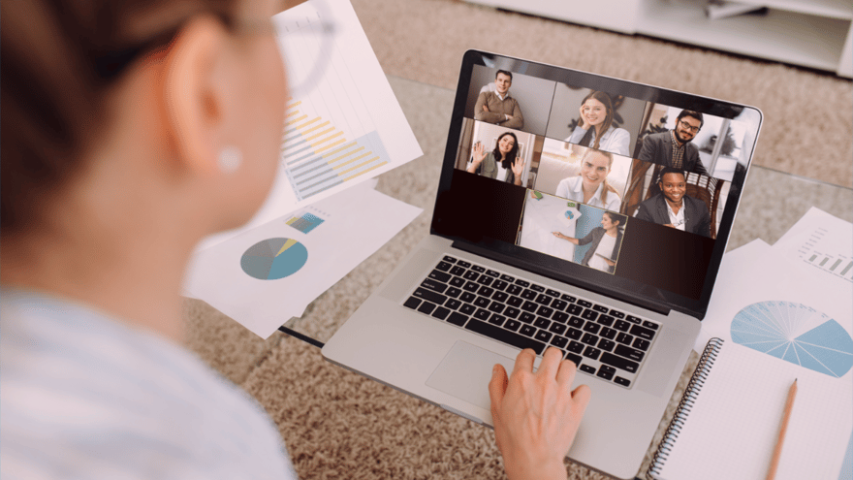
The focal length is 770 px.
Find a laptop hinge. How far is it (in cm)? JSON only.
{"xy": [559, 275], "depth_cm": 90.0}
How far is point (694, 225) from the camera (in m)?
0.830
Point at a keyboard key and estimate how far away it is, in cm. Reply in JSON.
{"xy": [505, 336], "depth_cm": 83.9}
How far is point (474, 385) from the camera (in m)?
0.792
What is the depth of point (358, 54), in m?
1.033
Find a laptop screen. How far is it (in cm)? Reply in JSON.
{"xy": [595, 178], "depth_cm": 86.4}
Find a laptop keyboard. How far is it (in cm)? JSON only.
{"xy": [535, 317], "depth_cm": 85.6}
